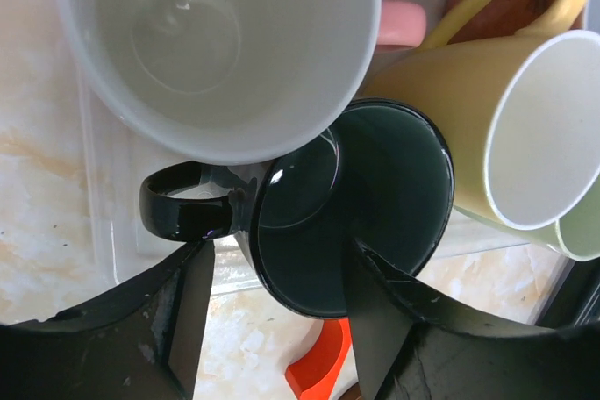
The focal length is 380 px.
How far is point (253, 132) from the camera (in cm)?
11.3
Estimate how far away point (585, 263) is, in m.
0.35
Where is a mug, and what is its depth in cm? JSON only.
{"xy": [548, 87], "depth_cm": 16.3}
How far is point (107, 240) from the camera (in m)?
0.20
